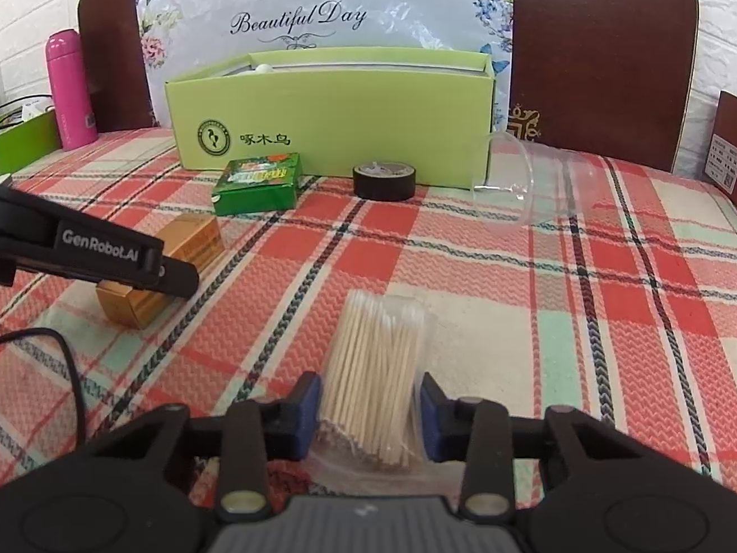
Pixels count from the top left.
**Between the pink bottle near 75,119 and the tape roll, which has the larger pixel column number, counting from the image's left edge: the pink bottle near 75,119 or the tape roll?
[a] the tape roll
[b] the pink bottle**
a

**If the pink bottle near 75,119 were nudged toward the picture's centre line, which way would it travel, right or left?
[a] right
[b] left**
a

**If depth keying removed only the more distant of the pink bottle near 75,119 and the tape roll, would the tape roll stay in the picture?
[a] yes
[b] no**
a

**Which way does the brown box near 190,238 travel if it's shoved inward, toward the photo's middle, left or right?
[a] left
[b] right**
b

